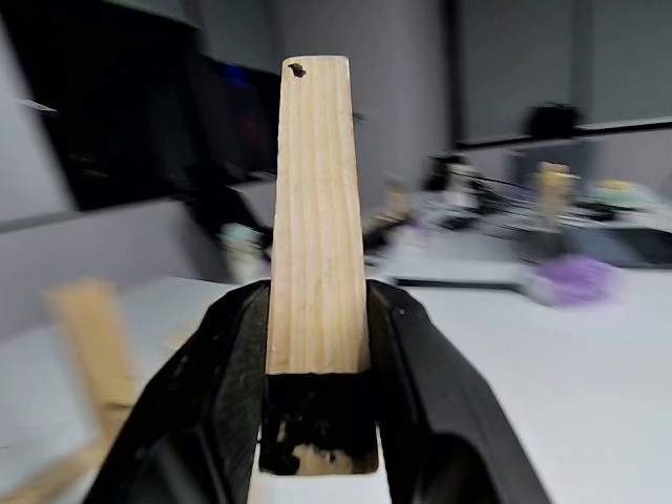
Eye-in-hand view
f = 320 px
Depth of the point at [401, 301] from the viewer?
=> about 0.077 metres
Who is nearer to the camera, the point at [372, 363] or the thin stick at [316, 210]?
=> the point at [372, 363]
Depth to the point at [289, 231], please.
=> about 0.104 metres
